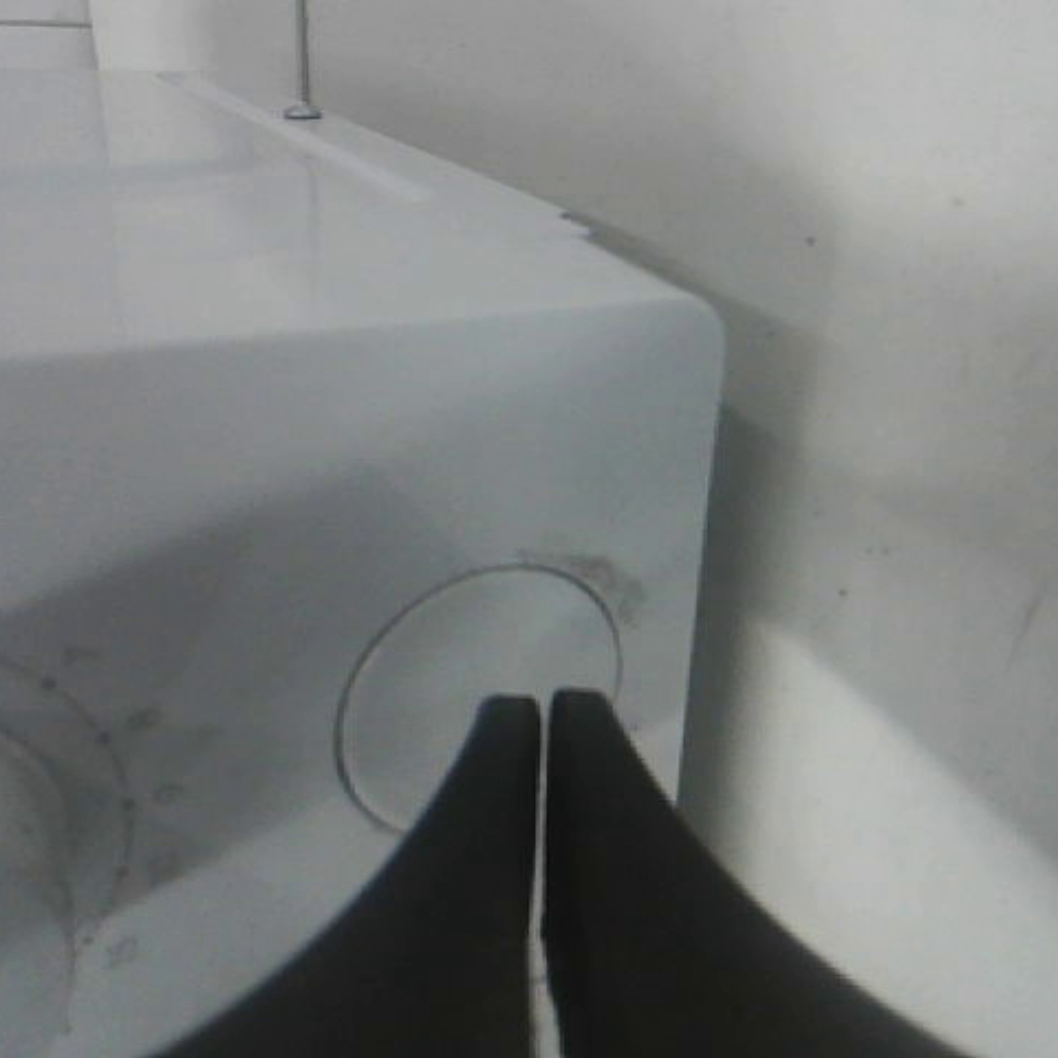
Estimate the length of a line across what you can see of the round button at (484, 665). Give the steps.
True span ≈ 3.7 cm
Edge pixels: (335, 764), (594, 593)
Span in the image = sqrt((594 - 335)^2 + (764 - 593)^2) = 310 px
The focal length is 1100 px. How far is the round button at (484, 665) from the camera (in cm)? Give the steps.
Depth = focal length * true span / span in the image = 1100 * 3.7 / 310 = 13.1 cm
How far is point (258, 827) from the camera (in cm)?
12.7
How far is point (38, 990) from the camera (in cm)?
10.3
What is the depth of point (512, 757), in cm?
10.0
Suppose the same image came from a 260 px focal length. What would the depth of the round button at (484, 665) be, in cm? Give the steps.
Depth = focal length * true span / span in the image = 260 * 3.7 / 310 = 3.1 cm
